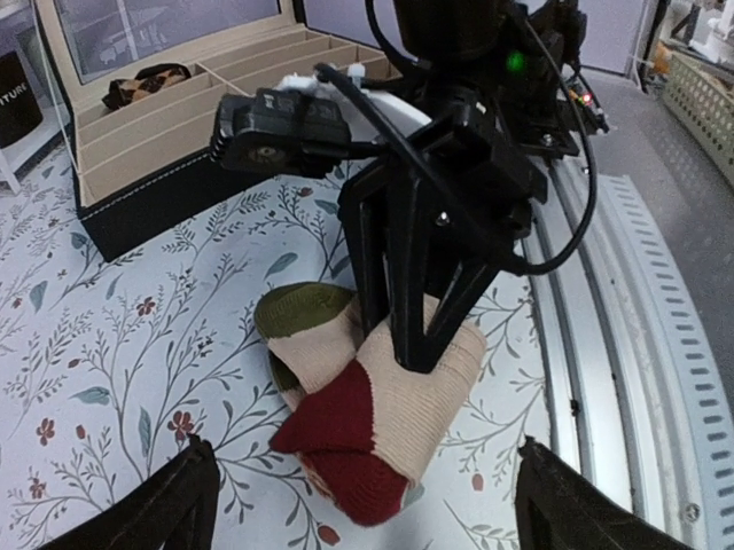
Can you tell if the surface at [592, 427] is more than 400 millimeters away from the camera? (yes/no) no
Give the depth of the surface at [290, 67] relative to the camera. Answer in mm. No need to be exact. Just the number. 371
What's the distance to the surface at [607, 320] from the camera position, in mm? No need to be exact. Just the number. 205
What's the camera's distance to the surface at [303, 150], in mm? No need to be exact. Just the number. 144
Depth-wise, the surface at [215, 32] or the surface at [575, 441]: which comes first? surface at [575, 441]
